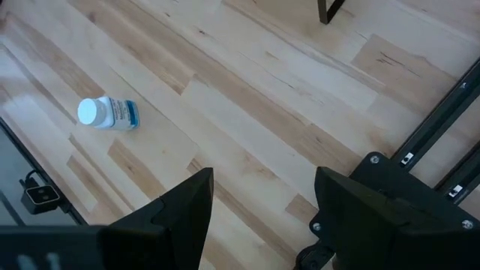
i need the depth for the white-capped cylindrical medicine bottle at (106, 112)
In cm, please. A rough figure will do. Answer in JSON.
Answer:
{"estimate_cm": 37}
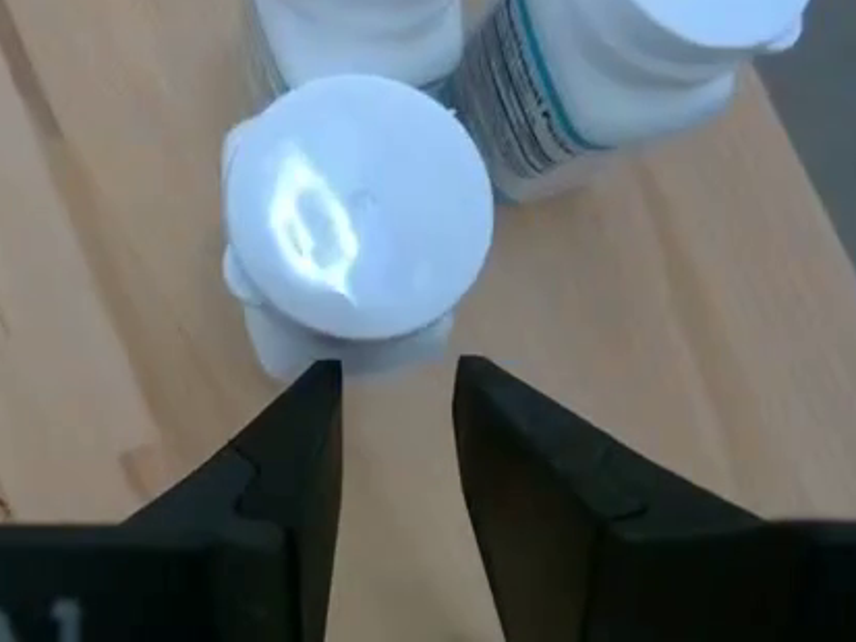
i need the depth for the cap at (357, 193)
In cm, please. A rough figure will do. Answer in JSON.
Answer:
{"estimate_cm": 10}
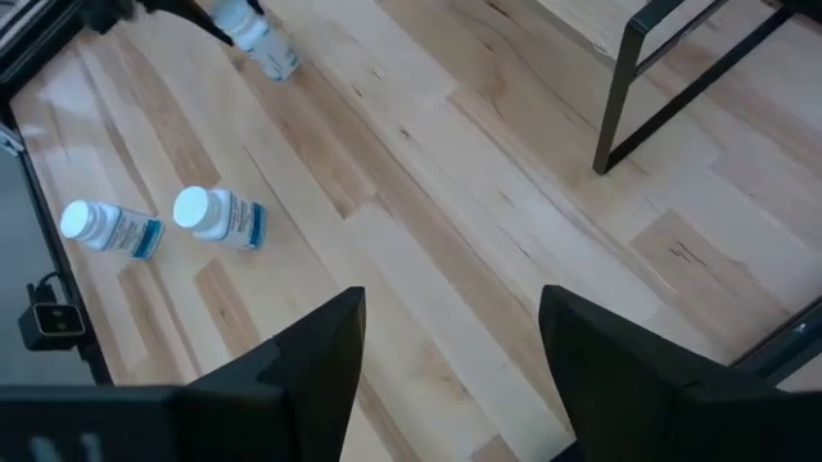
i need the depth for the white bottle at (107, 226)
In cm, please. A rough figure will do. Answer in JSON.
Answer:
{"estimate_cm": 42}
